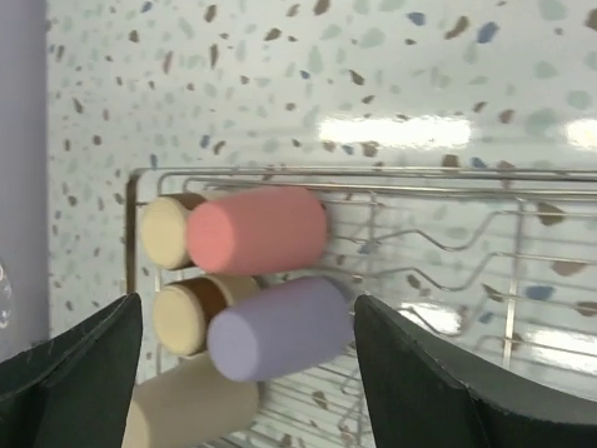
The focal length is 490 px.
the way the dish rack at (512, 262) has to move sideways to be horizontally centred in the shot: left.
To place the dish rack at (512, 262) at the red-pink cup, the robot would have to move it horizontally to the left in the image.
